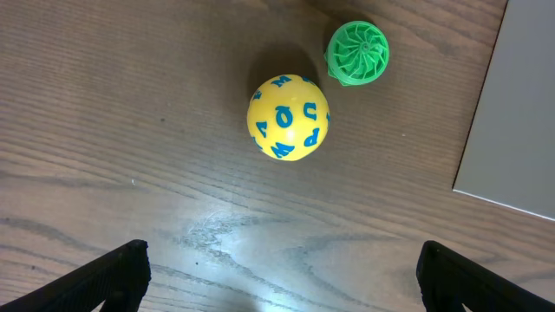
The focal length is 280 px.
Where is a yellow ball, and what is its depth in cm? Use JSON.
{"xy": [288, 115], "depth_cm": 19.3}
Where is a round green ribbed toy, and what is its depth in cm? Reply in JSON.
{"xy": [357, 52], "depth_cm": 22.7}
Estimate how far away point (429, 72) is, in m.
0.262
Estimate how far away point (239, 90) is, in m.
0.252
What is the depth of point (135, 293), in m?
0.087
